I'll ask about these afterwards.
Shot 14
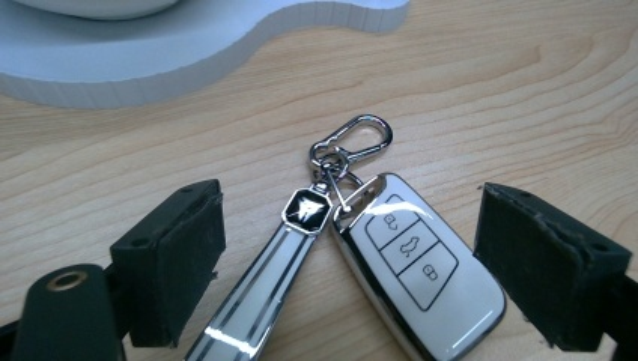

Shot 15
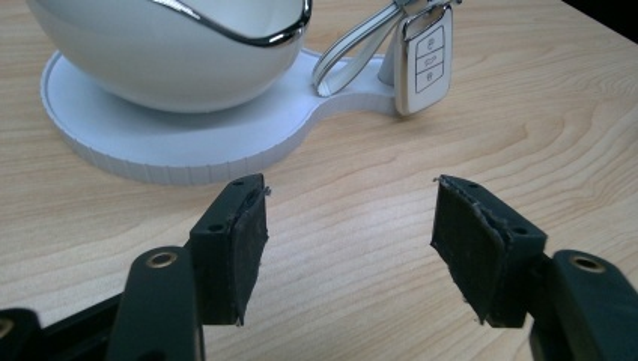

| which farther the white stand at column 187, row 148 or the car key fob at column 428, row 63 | car key fob |
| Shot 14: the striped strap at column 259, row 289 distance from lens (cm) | 11 |
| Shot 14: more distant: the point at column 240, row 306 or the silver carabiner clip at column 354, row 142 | silver carabiner clip at column 354, row 142 |
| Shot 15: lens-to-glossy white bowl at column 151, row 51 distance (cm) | 13 |
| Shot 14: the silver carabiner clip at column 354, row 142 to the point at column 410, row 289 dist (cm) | 8 |
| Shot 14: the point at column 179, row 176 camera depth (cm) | 13 |
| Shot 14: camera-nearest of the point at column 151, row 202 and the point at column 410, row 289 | point at column 410, row 289 |
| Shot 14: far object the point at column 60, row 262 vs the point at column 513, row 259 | point at column 60, row 262 |
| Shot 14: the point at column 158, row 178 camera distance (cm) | 13 |
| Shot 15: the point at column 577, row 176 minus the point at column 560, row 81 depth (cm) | -9 |
